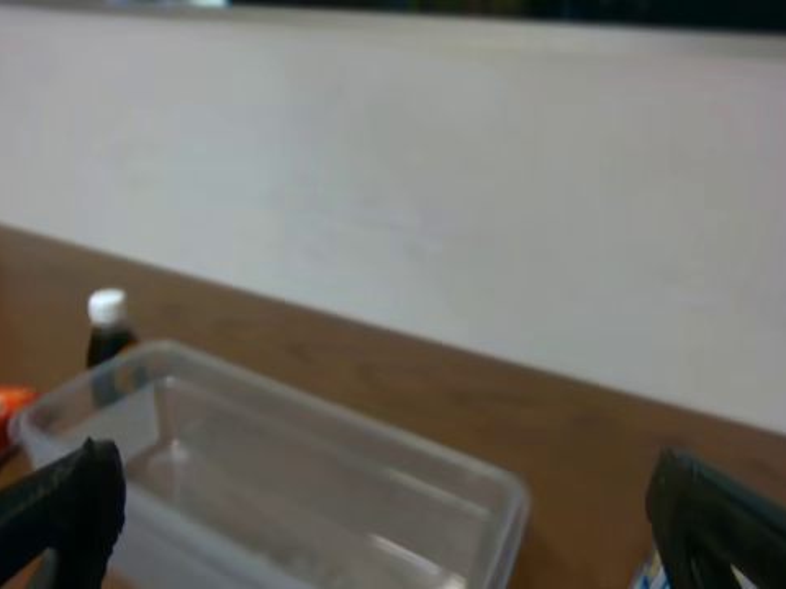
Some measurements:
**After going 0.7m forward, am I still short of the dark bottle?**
No.

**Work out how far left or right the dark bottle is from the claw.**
Left 0.243m.

